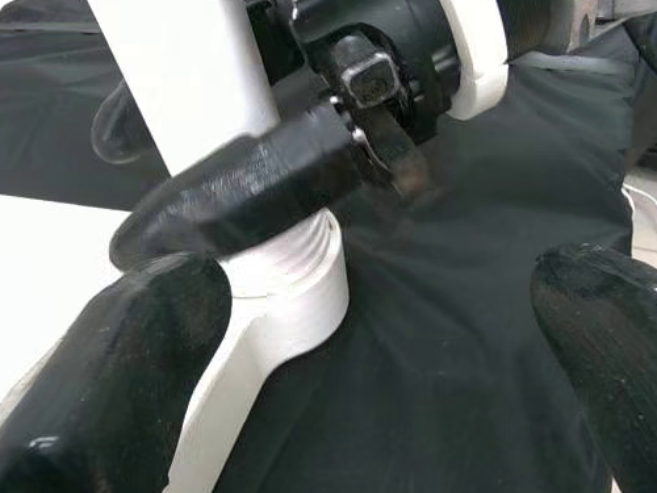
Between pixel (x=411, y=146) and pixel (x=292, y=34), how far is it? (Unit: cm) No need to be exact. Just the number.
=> 4
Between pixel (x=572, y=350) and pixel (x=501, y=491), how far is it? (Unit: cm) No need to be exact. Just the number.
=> 8
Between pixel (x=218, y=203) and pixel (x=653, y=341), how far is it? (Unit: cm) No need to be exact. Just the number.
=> 8
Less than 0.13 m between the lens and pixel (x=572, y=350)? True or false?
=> true
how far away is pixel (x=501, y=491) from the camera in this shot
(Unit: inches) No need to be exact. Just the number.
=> 6
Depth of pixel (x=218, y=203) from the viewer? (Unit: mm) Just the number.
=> 108
